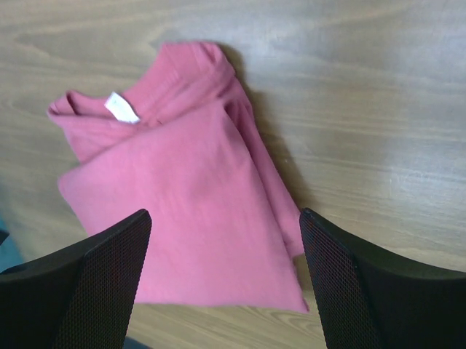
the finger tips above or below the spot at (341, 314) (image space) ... Above.
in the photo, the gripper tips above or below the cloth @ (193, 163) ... Below.
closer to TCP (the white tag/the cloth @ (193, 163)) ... The cloth.
